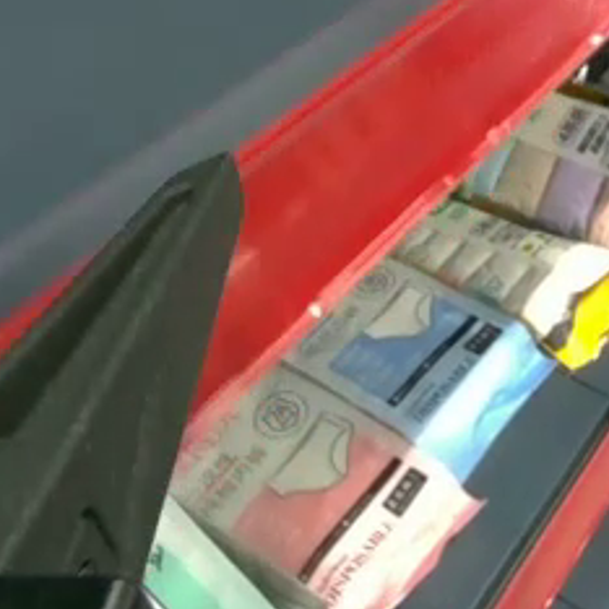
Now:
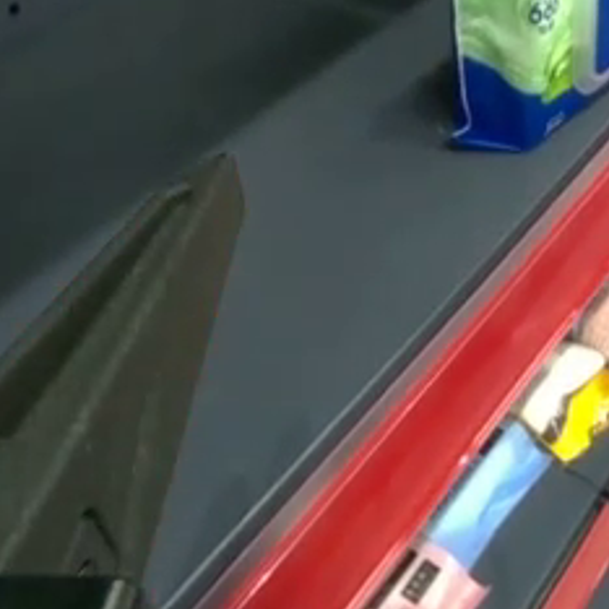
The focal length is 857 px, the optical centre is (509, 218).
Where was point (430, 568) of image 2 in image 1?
[416, 477]
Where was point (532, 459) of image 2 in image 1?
[534, 363]
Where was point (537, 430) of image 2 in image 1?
[540, 332]
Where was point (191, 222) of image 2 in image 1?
on the gripper
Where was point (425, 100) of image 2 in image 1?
out of view
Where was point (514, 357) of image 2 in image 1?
[513, 69]
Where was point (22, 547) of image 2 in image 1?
on the gripper
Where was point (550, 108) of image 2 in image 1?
out of view
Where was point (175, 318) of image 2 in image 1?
on the gripper
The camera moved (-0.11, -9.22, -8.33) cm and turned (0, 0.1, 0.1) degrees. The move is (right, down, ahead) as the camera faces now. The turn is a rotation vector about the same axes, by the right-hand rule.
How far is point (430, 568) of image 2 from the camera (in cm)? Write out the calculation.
Same point in image 1: (416, 477)
Lens distortion: small
Corrected for the turn = (416, 477) rotated by (0, -0.1, -0.1) degrees = (415, 477)
Shift in y = 477 - 568 = -91 px
Pixels from centre = 477 - 218 = 259 px
Depth = (focal length · move down - pixels from centre · move ahead) / shift = (857 · (-9.22) - 259 · (-8.33)) / (-91) = (-7901.54 - (-2157.47)) / (-91) = -5744.07 / (-91) = 63.1 cm
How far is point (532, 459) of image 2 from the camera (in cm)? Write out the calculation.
Same point in image 1: (534, 363)
Lens distortion: small
Corrected for the turn = (534, 363) rotated by (0, -0.1, -0.1) degrees = (533, 363)
Shift in y = 363 - 459 = -96 px
Pixels from centre = 363 - 218 = 145 px
Depth = (focal length · move down - pixels from centre · move ahead) / shift = (857 · (-9.22) - 145 · (-8.33)) / (-96) = (-7901.54 - (-1207.85)) / (-96) = -6693.69 / (-96) = 69.7 cm
